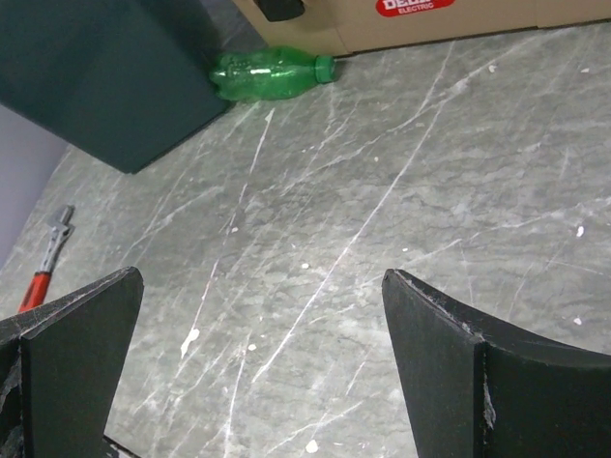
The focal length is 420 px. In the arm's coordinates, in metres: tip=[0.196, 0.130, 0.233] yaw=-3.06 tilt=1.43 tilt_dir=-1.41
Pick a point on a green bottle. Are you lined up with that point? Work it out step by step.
Green bottle: pixel (272, 73)
Spot straight below the gripper: (428, 381)
Gap right in the picture ≈ -0.113 m
Gap up in the picture ≈ 0.366 m
Picture right, in the arm's axes = (cos(yaw), sin(yaw)) = (cos(-3.06), sin(-3.06)) = (-0.997, -0.082)
Picture up, in the arm's axes = (-sin(yaw), cos(yaw)) = (0.082, -0.997)
Move = gap right × picture right + gap up × picture up = -0.113 × (-0.997, -0.082) + 0.366 × (0.082, -0.997) = (0.143, -0.356) m
Target = tip + move = (0.196, 0.130) + (0.143, -0.356) = (0.339, -0.226) m
Distance to move = √(0.143² + (-0.356)²) = 0.384 m
Lined up (within 0.02 m)? 0.384 ≥ 0.02, so no
